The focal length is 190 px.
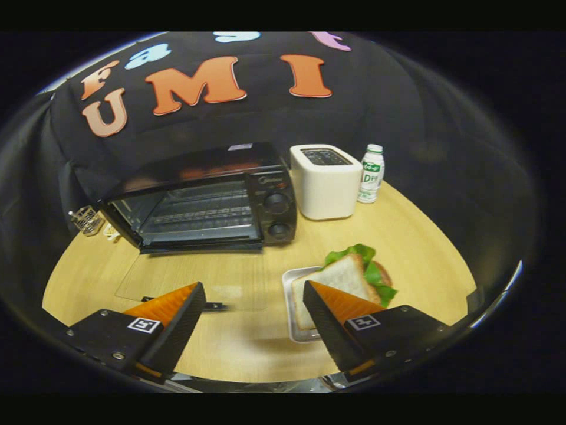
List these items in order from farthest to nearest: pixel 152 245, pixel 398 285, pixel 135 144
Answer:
1. pixel 135 144
2. pixel 152 245
3. pixel 398 285

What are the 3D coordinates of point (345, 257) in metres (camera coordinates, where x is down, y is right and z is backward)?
(0.057, 0.074, -0.210)

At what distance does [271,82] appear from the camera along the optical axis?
0.560 meters

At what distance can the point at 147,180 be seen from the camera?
291mm

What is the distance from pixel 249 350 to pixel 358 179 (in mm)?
389

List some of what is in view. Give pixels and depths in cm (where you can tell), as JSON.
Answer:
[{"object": "worktop", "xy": [420, 236]}, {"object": "small pale tray", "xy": [287, 281], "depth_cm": 30.6}]

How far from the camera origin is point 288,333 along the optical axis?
0.230 metres

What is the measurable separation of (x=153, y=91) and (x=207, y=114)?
275 millimetres

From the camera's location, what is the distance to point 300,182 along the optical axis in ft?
1.284

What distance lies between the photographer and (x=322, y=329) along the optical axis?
0.101 meters

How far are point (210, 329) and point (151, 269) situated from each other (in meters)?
0.214

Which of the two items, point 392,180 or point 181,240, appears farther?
point 392,180

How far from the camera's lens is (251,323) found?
9.65 inches

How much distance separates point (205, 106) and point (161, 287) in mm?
694

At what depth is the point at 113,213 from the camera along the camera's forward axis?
0.269 m

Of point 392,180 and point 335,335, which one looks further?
point 392,180

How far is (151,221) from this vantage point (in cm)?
38.8

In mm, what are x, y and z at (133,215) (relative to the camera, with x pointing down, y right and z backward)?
(4, -319, -325)
